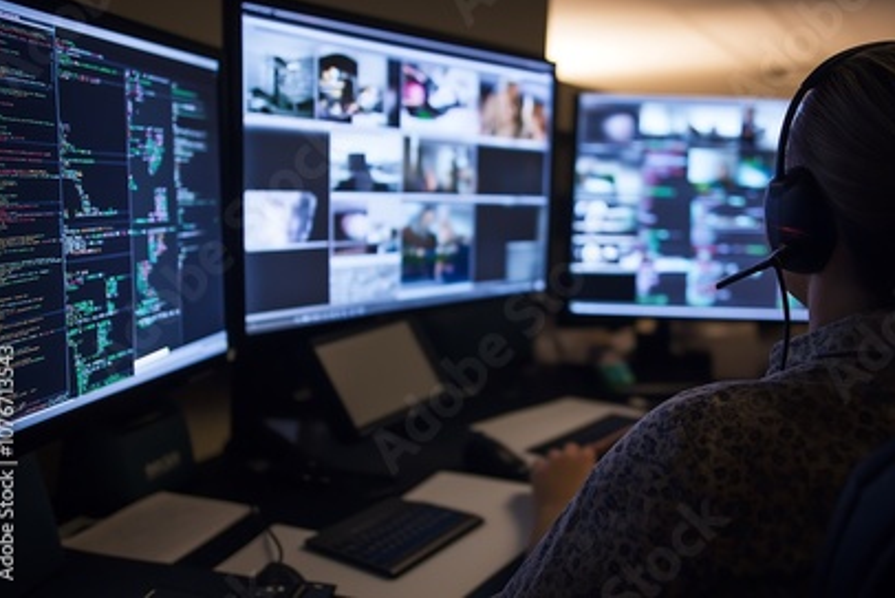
<question>Estimate, in the real 3D scene, the distance from the white paper on desk at (159, 528) to the black keyboard at (393, 535).</question>
<answer>25 cm</answer>
<question>how far the computer mouse at (494, 457) from the computer monitor at (673, 206)</question>
<answer>59 cm</answer>
<question>Find the distance between the black keyboard at (393, 535) and the camera.</question>
<answer>116 cm</answer>
<question>depth of the computer mouse at (494, 457)</question>
<answer>137 cm</answer>
<question>Please report the distance between the lens and the spot at (228, 246).</question>
<answer>126 cm</answer>
<question>Judging by depth only, is the computer monitor at (673, 206) nearer to the viewer than the headset at (799, 204)? (Y/N)</question>
<answer>N</answer>
